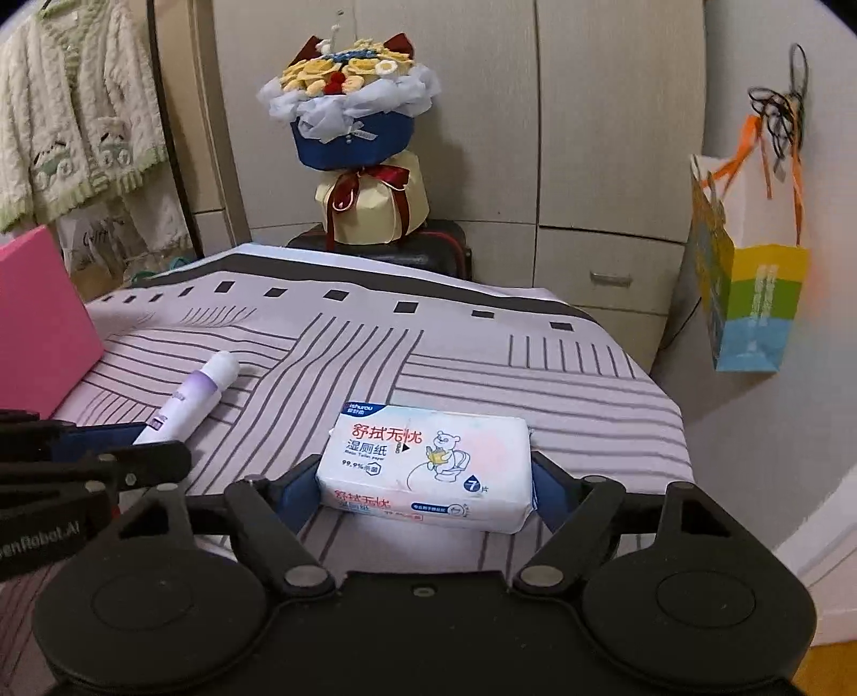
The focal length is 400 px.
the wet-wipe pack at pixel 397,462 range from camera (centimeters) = 13.3
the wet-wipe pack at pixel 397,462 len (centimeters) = 7.2
